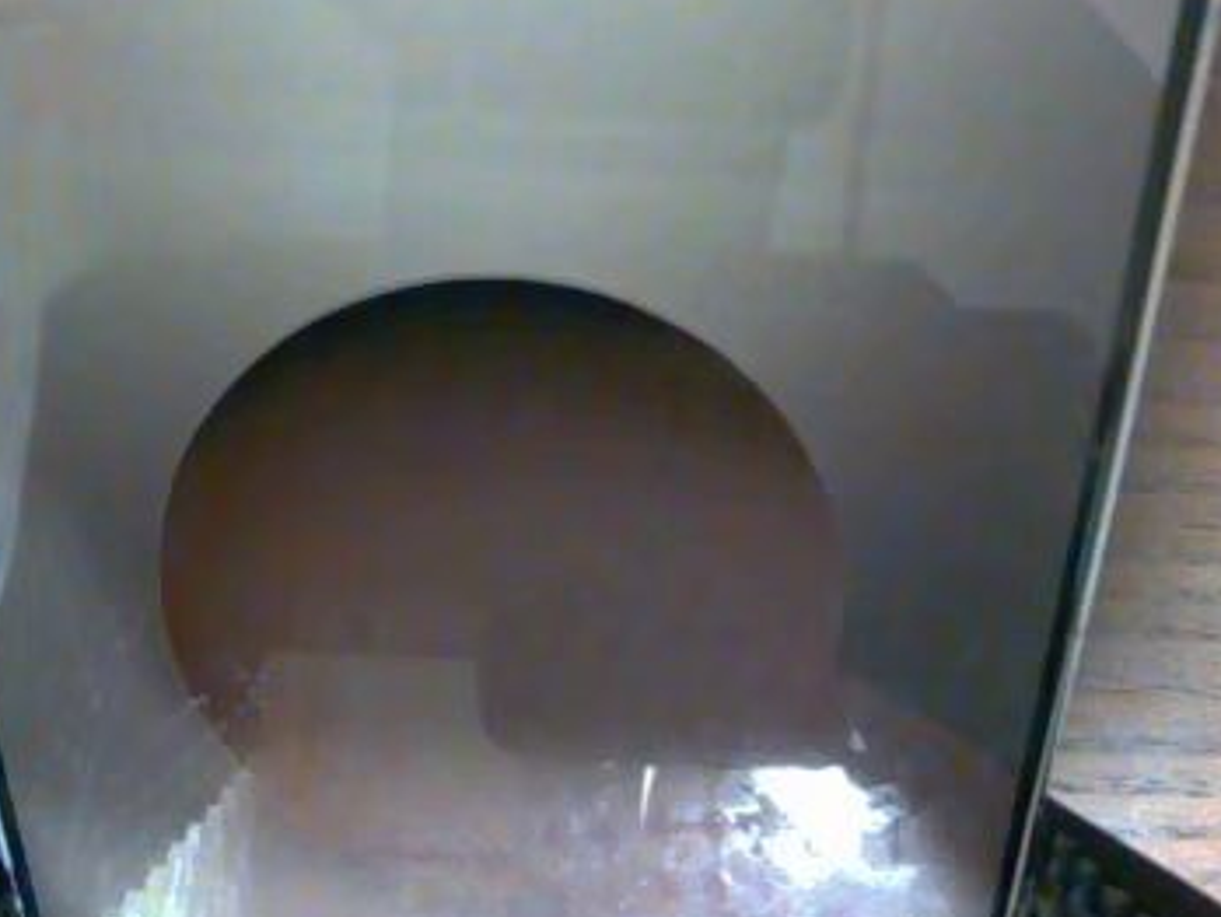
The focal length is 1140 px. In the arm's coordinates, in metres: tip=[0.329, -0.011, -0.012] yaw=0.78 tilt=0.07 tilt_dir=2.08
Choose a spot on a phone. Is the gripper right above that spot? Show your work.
Phone: at (512, 201)
Where the gripper would land: (505, 852)
Gap right in the picture: about 0.000 m
Gap up in the picture: about 0.054 m
Picture right, in the arm's axes = (cos(yaw), sin(yaw)) = (cos(0.78), sin(0.78)) = (0.711, 0.703)
Picture up, in the arm's axes = (-sin(yaw), cos(yaw)) = (-0.703, 0.711)
Move = gap right * picture right + gap up * picture up = 0.000 * (0.711, 0.703) + 0.054 * (-0.703, 0.711) = (-0.038, 0.038) m
New position = tip + move = (0.329, -0.011) + (-0.038, 0.038) = (0.291, 0.027) m
Length of the move = sqrt((-0.038)^2 + 0.038^2) = 0.054 m
Lined up (within 0.02 m)? 0.054 >= 0.02, so no
